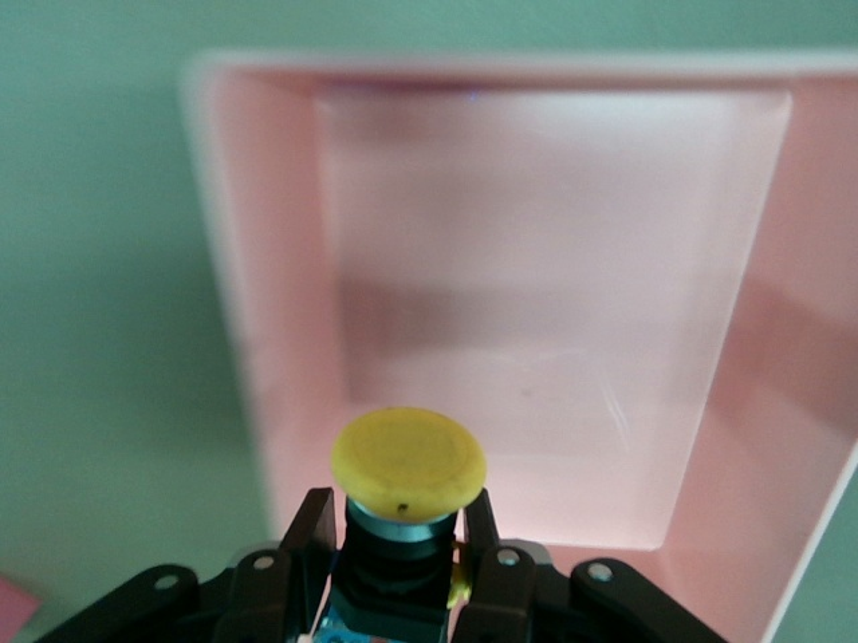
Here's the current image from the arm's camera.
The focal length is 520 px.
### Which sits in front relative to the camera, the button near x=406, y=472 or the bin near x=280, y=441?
button

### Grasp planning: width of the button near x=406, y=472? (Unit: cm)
4.0

